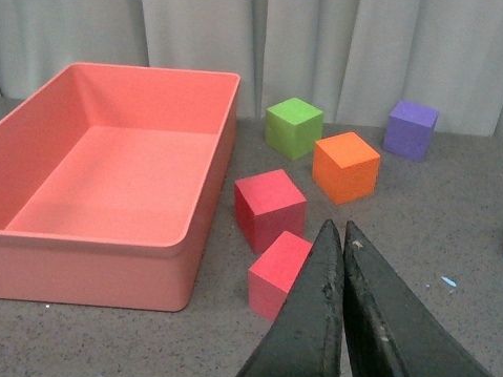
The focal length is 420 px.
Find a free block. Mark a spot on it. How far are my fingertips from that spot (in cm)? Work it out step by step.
Where the fingertips would meet: pixel (331, 247), depth: about 10.2 cm
Free block: pixel (344, 169), depth: about 49.8 cm
Ahead = object depth - fingertip depth = 49.8 - 10.2 = 39.6 cm
Right of the fingertips: about 5.1 cm
Down from the fingertips: about -0.9 cm
Straight-line distance = sqrt(ahead^2 + right^2 + down^2) = sqrt(39.6^2 + 5.1^2 + (-0.9)^2) = 39.9 cm
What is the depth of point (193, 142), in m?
0.631
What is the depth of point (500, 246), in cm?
49.1
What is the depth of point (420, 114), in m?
0.610
